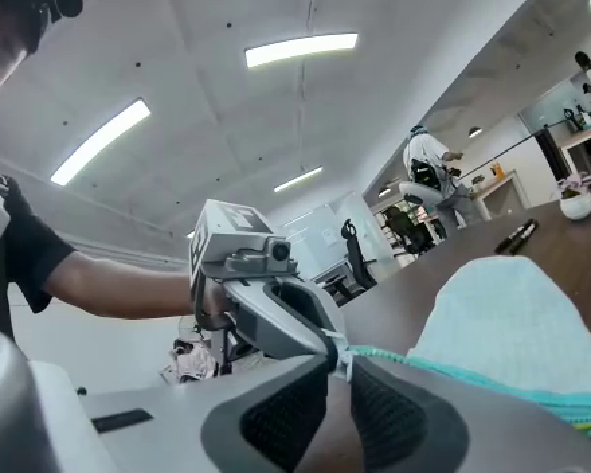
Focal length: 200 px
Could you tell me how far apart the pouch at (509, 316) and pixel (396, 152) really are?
Estimated: 4.41 m.

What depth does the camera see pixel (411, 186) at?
I'd say 1.53 m.

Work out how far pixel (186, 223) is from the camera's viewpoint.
Maybe 5.53 m.

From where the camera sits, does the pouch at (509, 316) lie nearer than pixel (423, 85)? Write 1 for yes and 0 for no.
1

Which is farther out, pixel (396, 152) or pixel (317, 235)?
Pixel (317, 235), by depth.

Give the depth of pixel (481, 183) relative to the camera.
1.55 m from the camera.

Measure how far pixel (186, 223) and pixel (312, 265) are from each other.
Around 3.66 m.

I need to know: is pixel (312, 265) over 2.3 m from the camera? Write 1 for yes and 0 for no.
1

